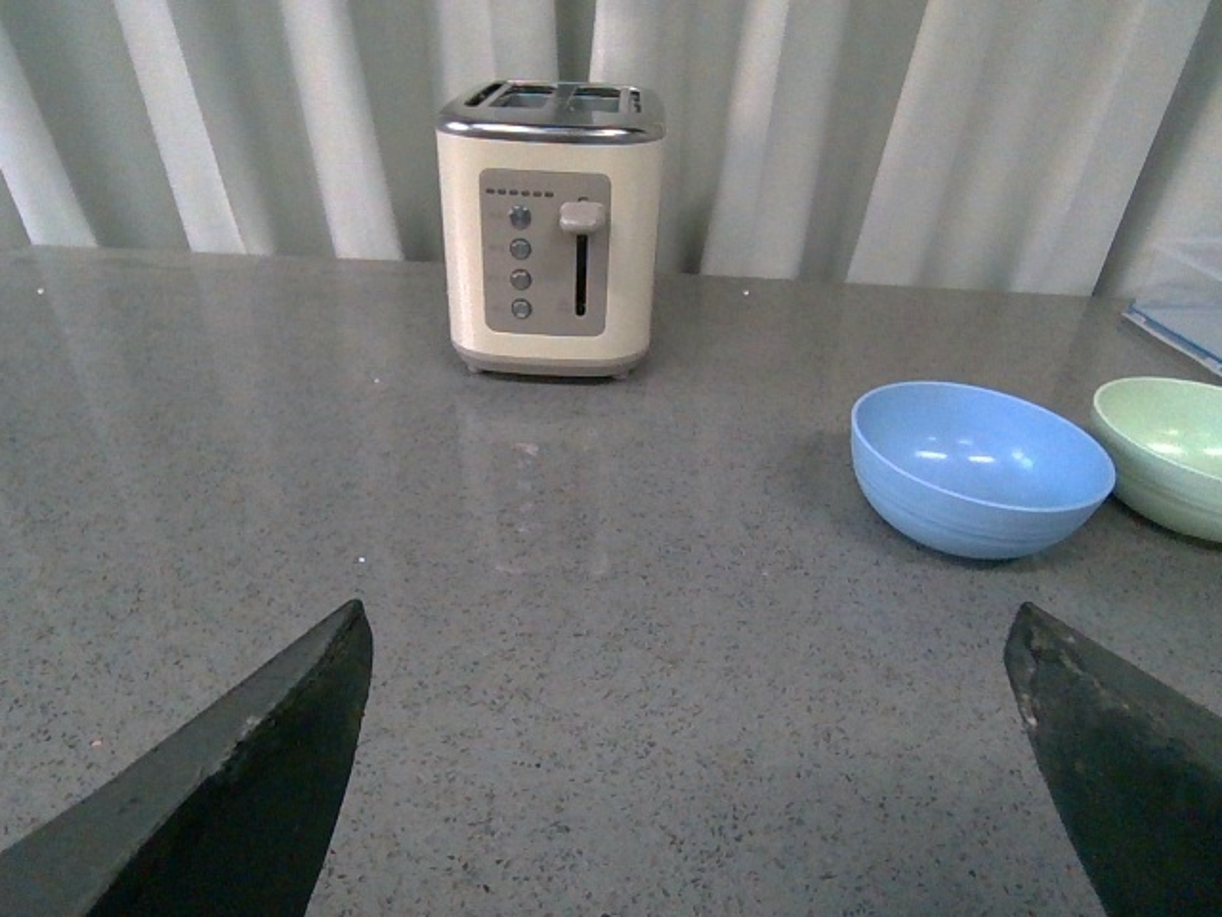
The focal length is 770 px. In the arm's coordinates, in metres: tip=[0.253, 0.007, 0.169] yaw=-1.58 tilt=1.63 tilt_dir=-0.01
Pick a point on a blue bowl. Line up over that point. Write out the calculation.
Blue bowl: pixel (978, 472)
Going straight down, the gripper lands: below the picture
Error right in the picture ≈ 0.214 m
Error up in the picture ≈ 0.321 m
Picture right, in the arm's axes = (cos(yaw), sin(yaw)) = (cos(-1.58), sin(-1.58)) = (-0.009, -1.000)
Picture up, in the arm's axes = (-sin(yaw), cos(yaw)) = (1.000, -0.009)
Move = error right * picture right + error up * picture up = 0.214 * (-0.009, -1.000) + 0.321 * (1.000, -0.009) = (0.319, -0.217) m
New position = tip + move = (0.253, 0.007) + (0.319, -0.217) = (0.572, -0.210) m
Distance to move = sqrt(0.319^2 + (-0.217)^2) = 0.386 m
Lined up to begin with (within 0.02 m)? 0.386 >= 0.02, so no
